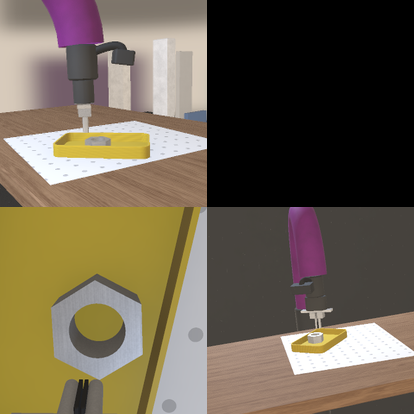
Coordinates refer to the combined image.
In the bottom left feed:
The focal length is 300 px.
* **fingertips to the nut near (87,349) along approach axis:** 2.0 centimetres
